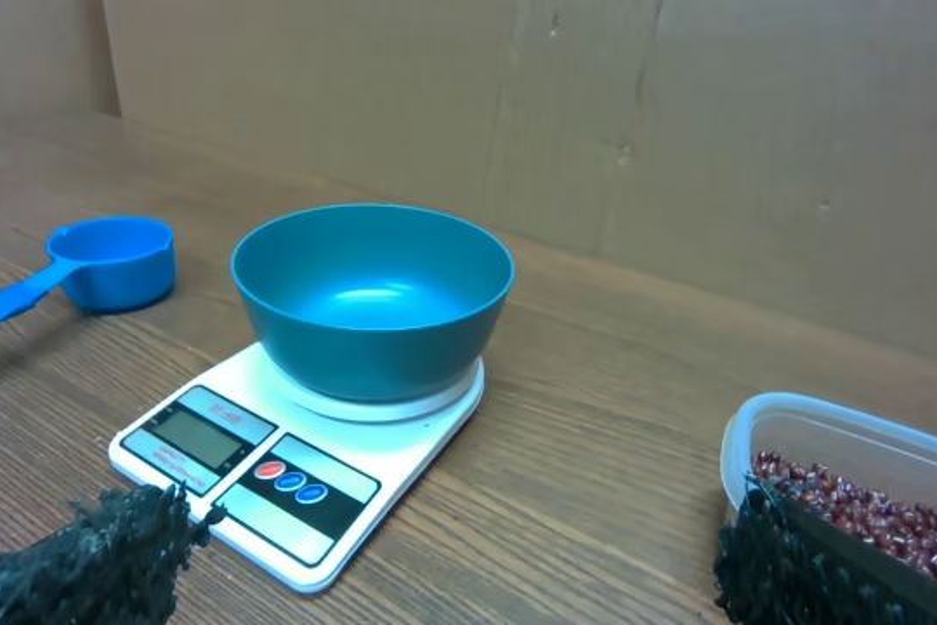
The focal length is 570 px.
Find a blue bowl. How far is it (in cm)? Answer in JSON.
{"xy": [373, 280], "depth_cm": 42.0}
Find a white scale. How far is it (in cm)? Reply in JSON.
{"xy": [307, 460], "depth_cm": 30.5}
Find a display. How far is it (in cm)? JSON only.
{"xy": [188, 433], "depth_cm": 31.5}
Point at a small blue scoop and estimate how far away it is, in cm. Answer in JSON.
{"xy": [124, 269], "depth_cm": 42.3}
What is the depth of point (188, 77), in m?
0.824
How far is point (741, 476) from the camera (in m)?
0.257
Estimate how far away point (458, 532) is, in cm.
29.9
